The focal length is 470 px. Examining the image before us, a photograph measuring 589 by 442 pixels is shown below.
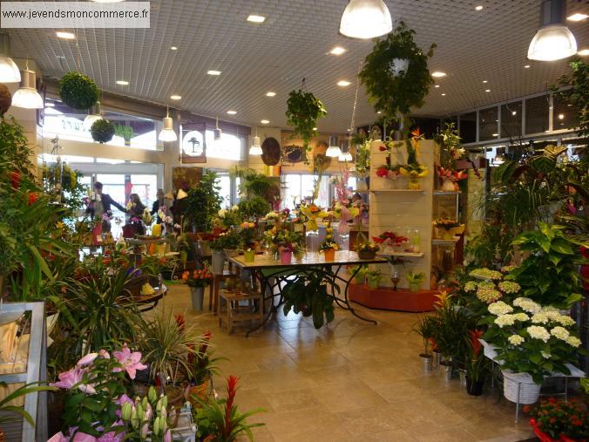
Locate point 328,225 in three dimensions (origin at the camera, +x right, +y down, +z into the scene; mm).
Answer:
(441, 56, 6039)

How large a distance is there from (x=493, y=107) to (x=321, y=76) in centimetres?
485

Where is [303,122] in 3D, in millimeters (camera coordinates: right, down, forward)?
(123, -1329, 6352)

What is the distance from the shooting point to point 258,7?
487cm

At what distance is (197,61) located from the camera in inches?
267

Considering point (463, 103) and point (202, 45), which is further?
point (463, 103)

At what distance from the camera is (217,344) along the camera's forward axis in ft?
15.9

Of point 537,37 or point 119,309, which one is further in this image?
point 537,37

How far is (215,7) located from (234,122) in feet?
25.4

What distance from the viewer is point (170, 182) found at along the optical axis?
10.8 m

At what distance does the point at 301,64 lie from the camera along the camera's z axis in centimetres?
696

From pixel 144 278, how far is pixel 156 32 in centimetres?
328

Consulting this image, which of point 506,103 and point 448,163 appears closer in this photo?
point 448,163

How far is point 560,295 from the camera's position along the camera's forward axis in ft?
10.6

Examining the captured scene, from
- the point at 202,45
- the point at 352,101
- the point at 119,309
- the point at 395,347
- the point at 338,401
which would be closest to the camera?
the point at 119,309

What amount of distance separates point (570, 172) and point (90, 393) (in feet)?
12.4

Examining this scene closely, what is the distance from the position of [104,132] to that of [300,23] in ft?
10.5

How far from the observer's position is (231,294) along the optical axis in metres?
5.31

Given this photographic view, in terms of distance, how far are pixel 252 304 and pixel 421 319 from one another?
2131 millimetres

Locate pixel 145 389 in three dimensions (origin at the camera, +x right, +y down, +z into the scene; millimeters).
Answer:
(-823, 926, 2591)

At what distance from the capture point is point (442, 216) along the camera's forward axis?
262 inches

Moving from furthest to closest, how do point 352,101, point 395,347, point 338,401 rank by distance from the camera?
point 352,101, point 395,347, point 338,401

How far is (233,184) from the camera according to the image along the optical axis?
13420 millimetres
